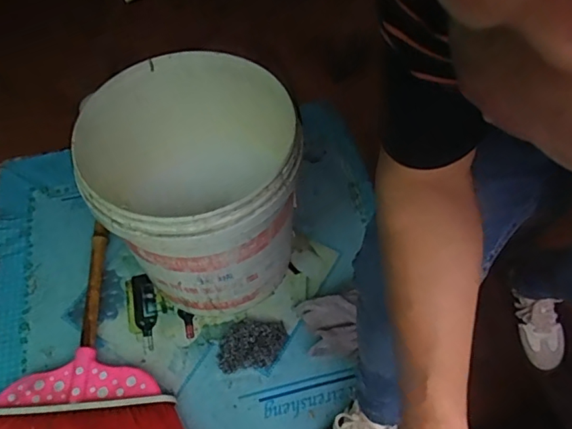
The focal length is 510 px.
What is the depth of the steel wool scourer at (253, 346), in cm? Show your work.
Edges: (219, 343), (286, 343)
Real size: about 10.7 cm
Size in pixels = 286 - 219 = 67 px
Depth = focal length * real size / size in pixels = 510 * 10.7 / 67 = 81.4 cm
